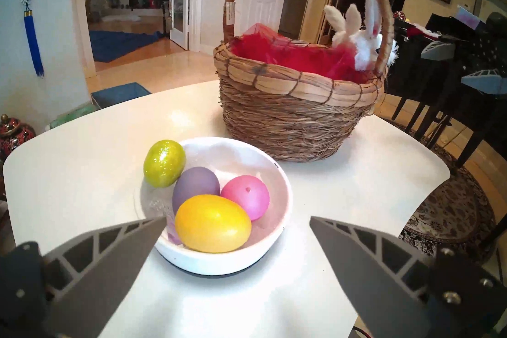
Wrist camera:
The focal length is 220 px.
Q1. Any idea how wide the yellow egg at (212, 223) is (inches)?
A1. Best guess: 2.1in.

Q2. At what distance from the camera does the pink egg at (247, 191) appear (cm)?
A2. The depth is 17.7cm.

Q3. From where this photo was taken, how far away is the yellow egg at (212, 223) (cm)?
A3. That's 14.5cm.

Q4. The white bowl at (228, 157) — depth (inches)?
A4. Depth: 9.9in.

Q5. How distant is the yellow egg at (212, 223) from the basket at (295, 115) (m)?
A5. Close to 0.165m.

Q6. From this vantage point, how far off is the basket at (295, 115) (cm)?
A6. 25.3cm from the camera.

